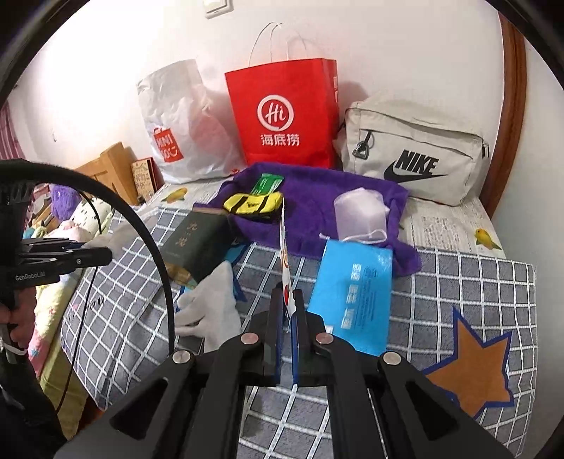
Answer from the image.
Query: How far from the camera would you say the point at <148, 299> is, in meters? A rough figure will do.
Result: 0.29m
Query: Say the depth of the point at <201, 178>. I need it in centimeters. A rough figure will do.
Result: 53cm
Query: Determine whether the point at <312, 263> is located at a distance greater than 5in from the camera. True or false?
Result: true
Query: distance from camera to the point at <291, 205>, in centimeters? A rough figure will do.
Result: 42cm
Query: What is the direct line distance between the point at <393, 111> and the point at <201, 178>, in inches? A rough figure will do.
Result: 19in
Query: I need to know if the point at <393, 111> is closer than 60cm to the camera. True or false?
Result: true
